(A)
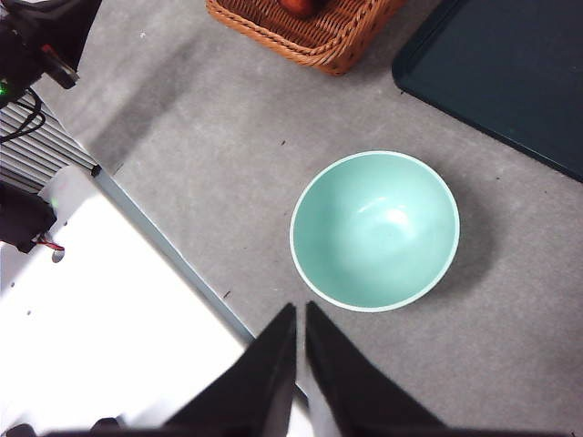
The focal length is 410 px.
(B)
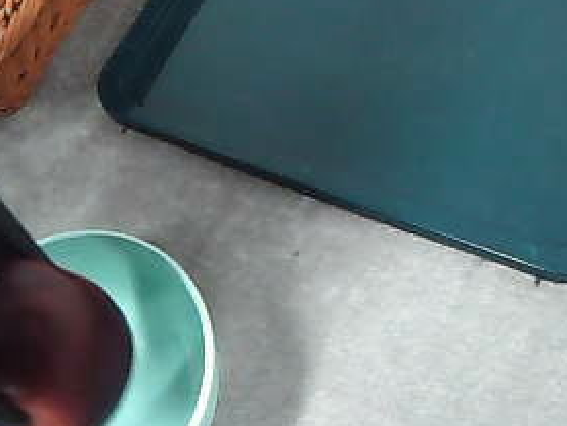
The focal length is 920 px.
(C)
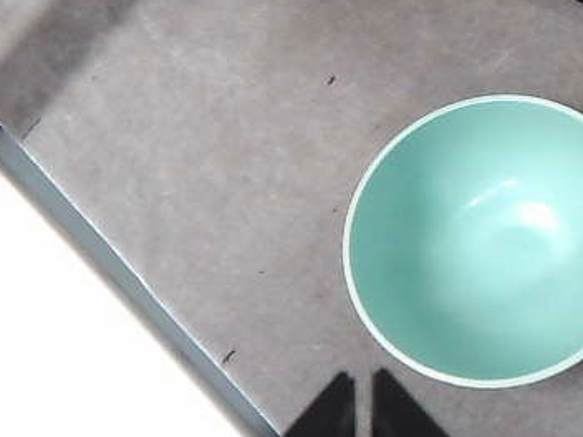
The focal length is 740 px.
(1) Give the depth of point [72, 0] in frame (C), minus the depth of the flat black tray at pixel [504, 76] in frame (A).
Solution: 18.5 centimeters
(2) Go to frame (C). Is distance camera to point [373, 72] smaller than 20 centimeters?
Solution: Nope
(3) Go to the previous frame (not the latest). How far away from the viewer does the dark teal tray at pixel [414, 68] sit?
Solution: About 43.8 centimeters
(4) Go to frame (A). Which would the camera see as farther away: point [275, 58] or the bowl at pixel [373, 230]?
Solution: Point [275, 58]
